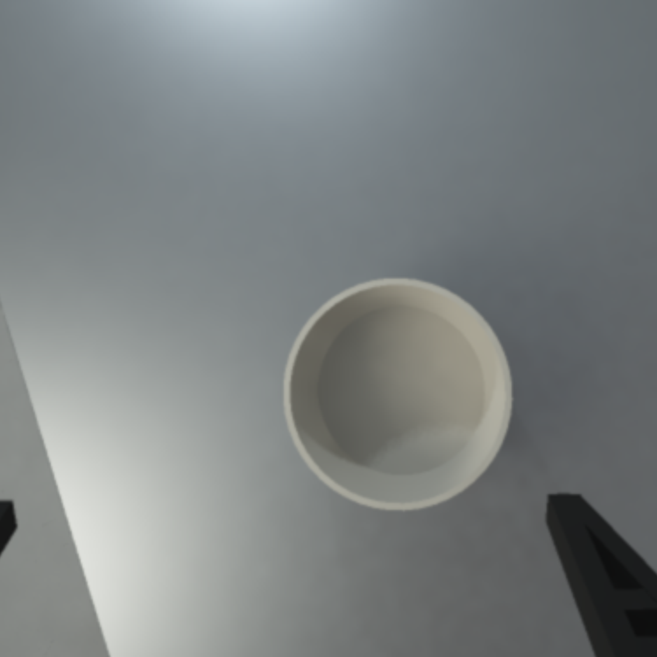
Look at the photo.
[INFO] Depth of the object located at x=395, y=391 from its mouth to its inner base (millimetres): 39
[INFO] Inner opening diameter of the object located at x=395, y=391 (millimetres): 94
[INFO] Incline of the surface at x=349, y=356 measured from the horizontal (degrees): 0
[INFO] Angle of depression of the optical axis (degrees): 81
